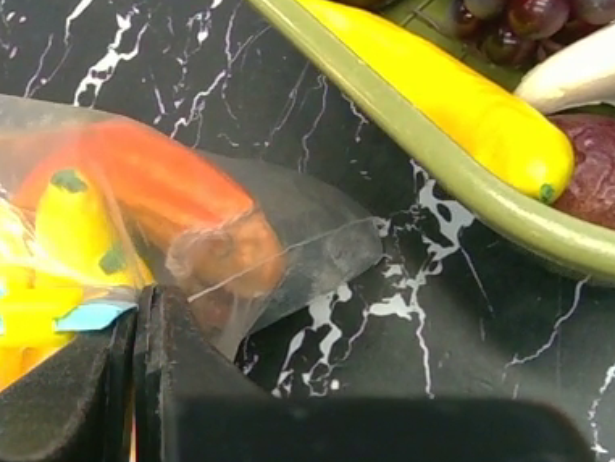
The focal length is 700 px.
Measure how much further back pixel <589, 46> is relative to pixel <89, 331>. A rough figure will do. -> 157 mm
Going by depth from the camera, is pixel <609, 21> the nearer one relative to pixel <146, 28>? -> Yes
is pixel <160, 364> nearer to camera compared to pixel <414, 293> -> Yes
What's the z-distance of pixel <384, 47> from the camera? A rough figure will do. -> 242 mm
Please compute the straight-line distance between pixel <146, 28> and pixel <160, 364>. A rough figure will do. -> 352 mm
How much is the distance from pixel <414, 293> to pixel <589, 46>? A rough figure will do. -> 126 mm
